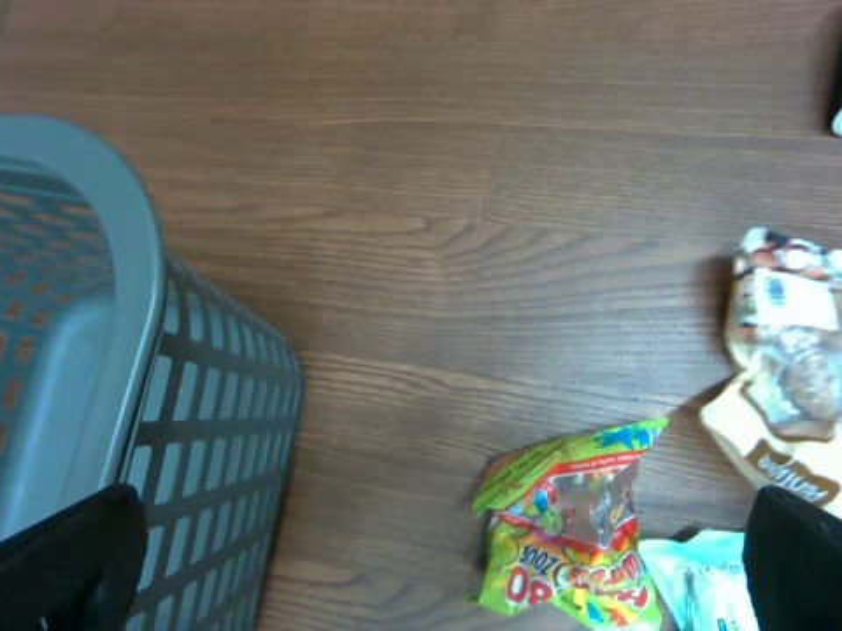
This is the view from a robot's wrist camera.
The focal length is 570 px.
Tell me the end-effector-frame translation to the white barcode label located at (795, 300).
Right: 24.8 cm, down: 9.0 cm, forward: 28.6 cm.
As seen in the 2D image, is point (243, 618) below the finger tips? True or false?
True.
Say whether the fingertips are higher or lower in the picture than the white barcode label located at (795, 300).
Lower.
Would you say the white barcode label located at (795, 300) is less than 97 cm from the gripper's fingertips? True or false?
True.
